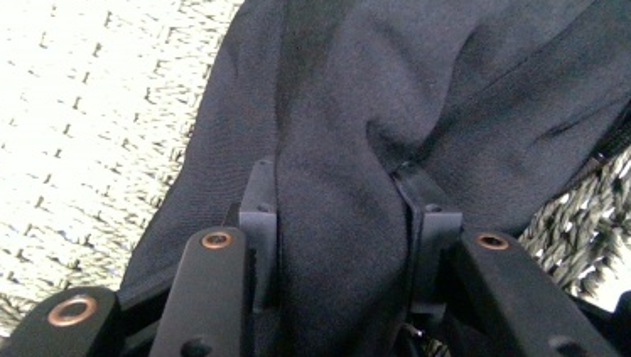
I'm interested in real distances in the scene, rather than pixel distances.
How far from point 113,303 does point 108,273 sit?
12.3cm

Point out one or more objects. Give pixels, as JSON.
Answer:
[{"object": "black garment", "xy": [424, 91]}]

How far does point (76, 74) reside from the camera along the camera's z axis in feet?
0.494

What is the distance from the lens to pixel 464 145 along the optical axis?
11.7 cm

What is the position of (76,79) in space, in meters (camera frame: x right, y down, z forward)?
(-0.100, -0.042, 0.151)

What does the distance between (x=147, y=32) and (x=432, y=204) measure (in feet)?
0.437

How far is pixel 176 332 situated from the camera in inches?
2.08

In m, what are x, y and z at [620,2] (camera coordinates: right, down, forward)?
(0.093, -0.054, 0.114)

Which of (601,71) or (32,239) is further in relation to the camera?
(32,239)

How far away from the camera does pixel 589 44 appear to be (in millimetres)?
114

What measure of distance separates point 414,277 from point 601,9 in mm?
105

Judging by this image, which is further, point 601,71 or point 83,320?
point 601,71

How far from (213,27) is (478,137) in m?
0.110

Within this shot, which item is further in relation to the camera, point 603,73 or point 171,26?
point 171,26

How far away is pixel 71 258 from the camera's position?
0.163m

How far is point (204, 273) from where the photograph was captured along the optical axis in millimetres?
65

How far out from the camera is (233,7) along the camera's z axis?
0.485ft

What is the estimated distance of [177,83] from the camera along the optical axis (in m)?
0.152
